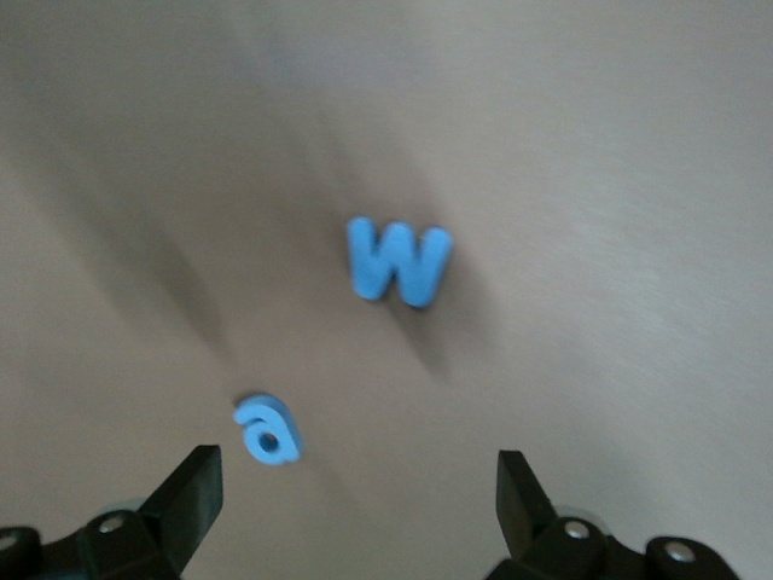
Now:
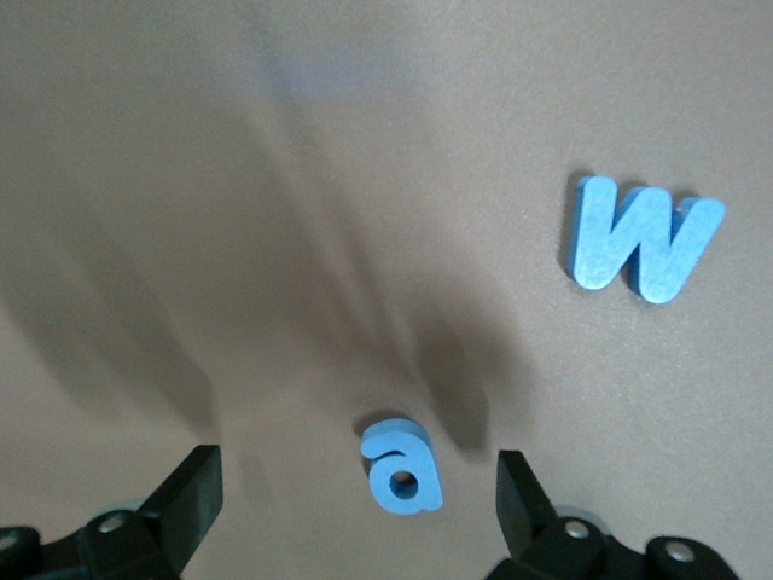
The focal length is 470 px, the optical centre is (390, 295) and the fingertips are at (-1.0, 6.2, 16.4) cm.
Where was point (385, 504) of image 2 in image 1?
[258, 456]
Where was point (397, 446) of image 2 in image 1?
[259, 415]
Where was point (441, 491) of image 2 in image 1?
[296, 446]
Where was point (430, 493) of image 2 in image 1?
[288, 448]
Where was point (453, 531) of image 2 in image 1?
[313, 476]
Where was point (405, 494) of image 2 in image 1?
[272, 449]
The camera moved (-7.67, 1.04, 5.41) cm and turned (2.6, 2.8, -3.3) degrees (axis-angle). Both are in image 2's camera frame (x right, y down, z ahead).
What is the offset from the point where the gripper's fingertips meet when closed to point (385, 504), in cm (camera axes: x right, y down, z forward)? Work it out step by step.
Match in image 1: (258, 456)
Lens distortion: small
Without the rotation = (258, 456) rotated by (-2.6, -2.8, 3.3) degrees = (220, 474)
Shift in x = 220 − 385 = -165 px
Pixels from centre = 220 − 390 = -170 px
Depth = (focal length × move right − pixels from centre × move ahead) / shift = (470 × (-7.67) − (-170) × 5.41) / (-165) = (-3604.9 − (-919.7)) / (-165) = -2685.2 / (-165) = 16.3 cm
Right of the camera = (x − centre x) × depth / focal length = (385 − 390) × 16.3 / 470 = -0.2 cm
Down from the camera = (y − centre y) × depth / focal length = (504 − 295) × 16.3 / 470 = 7.2 cm
Offset = (right, down, depth) − fingertips = (-0.2, 7.2, 16.3) − (-1.0, 6.2, 16.4) = (0.8, 1.0, -0.1) cm
Between the fingers? maybe
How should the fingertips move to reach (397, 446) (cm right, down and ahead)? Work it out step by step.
Match in image 1: (259, 415)
Lens distortion: small
Without the rotation = (259, 415) rotated by (-2.6, -2.8, 3.3) degrees = (225, 431)
Shift in x = 225 − 397 = -172 px
Pixels from centre = 225 − 390 = -165 px
Depth = (focal length × move right − pixels from centre × move ahead) / shift = (470 × (-7.67) − (-165) × 5.41) / (-172) = (-3604.9 − (-892.65)) / (-172) = -2712.25 / (-172) = 15.8 cm
Right of the camera = (x − centre x) × depth / focal length = (397 − 390) × 15.8 / 470 = 0.2 cm
Down from the camera = (y − centre y) × depth / focal length = (446 − 295) × 15.8 / 470 = 5.1 cm
Offset = (right, down, depth) − fingertips = (0.2, 5.1, 15.8) − (-1.0, 6.2, 16.4) = (1.2, -1.1, -0.6) cm
Between the fingers? maybe
